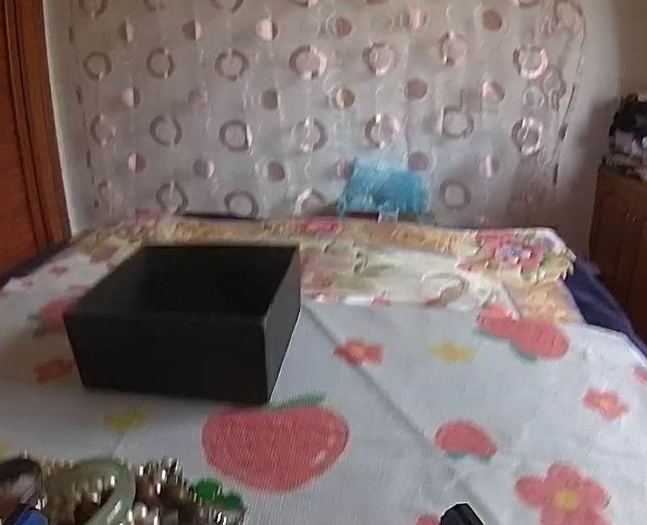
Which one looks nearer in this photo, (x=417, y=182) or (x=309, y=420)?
(x=309, y=420)

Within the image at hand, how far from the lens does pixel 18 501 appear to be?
198mm

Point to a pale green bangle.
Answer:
(107, 515)

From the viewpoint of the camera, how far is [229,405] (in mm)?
285

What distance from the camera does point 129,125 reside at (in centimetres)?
217.4

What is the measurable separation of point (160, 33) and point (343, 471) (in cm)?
224.3

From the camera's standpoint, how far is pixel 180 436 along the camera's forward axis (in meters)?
0.256

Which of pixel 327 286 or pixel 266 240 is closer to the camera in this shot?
pixel 327 286

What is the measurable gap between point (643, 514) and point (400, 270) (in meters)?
1.064

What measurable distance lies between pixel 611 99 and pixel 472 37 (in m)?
0.687

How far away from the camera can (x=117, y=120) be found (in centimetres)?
216.7

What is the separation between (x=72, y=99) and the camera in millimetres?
2128

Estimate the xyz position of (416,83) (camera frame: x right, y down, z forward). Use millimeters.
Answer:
(413, -784, 2044)

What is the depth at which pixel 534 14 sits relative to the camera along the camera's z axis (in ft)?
6.040

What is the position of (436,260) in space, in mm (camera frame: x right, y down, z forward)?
(305, -13, 1334)

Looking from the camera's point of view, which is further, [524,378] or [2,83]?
[2,83]

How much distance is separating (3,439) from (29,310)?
7.79 inches

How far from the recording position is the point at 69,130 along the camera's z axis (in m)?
2.182
